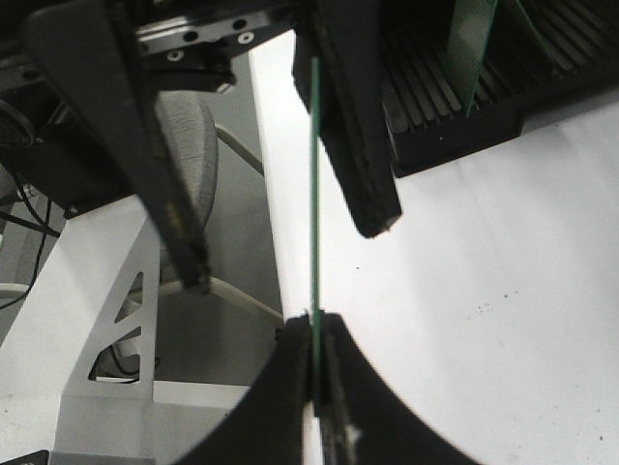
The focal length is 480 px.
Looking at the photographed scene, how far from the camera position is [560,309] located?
0.888ft

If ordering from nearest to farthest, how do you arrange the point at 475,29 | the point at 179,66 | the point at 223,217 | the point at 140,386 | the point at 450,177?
the point at 179,66
the point at 475,29
the point at 450,177
the point at 140,386
the point at 223,217

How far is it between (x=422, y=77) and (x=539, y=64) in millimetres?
81

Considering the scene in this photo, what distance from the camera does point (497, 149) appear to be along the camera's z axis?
34.5 centimetres

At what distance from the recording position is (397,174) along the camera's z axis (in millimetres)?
361

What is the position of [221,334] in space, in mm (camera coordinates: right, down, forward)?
(-227, 303, 1282)

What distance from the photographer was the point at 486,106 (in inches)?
12.85

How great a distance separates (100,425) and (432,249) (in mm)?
398

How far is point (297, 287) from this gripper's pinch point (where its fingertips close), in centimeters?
22.3

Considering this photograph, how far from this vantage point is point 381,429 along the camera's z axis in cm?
6.8

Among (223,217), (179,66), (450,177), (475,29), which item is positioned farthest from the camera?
(223,217)

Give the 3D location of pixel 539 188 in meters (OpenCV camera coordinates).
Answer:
(0.154, -0.022, 0.317)

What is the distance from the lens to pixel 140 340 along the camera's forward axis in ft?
1.726

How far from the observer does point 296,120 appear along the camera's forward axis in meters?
0.442

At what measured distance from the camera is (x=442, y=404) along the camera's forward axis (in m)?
0.264

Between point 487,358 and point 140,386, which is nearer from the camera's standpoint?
point 487,358

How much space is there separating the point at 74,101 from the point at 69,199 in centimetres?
40.0

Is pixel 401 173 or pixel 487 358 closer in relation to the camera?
pixel 487 358

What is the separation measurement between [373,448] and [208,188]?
2.746ft

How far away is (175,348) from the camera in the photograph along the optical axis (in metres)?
1.313

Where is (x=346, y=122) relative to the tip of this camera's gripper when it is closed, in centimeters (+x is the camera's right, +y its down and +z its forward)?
(0.8, -5.8, 0.8)

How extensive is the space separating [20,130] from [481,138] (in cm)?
37.2

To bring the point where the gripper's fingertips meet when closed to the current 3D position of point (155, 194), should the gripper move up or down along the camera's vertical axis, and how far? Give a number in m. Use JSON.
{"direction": "up", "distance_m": 0.038}

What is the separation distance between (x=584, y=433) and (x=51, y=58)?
270 mm

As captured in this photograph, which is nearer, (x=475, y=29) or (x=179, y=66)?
(x=179, y=66)

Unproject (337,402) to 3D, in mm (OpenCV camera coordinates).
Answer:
(5, 29, 77)

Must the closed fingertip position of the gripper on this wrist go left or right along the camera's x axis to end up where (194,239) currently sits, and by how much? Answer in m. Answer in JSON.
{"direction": "left", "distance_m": 0.030}
